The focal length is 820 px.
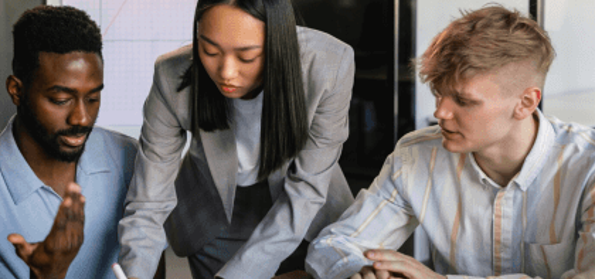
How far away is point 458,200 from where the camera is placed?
176 cm

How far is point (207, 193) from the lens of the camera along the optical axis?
2.09 meters

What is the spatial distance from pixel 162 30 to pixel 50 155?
1.16 m

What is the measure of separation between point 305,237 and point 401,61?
2157 mm

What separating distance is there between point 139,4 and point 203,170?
1.08 meters

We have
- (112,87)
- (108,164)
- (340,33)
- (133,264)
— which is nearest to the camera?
(133,264)

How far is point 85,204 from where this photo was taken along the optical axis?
75.7 inches

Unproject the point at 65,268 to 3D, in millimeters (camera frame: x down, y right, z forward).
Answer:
(262, -471, 1648)

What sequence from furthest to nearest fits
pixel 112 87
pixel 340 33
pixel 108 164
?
pixel 340 33 → pixel 112 87 → pixel 108 164

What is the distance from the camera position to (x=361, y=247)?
175 centimetres

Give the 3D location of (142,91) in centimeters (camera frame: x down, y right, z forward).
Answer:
(-17, -56, 293)

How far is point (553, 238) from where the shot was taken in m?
1.67

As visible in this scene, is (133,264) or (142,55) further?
(142,55)

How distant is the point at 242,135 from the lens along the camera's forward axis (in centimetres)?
193

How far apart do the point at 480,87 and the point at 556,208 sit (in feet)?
0.95

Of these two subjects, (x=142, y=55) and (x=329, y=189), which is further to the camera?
(x=142, y=55)

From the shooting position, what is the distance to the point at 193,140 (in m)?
2.01

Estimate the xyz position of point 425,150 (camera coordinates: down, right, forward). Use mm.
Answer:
(25, 283, 1823)

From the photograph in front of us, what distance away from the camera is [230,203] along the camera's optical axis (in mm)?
1991

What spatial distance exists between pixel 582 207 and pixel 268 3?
0.74m

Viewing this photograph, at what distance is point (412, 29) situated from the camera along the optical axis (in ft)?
13.0

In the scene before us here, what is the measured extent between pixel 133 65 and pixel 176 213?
902 mm

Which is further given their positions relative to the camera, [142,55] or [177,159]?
[142,55]
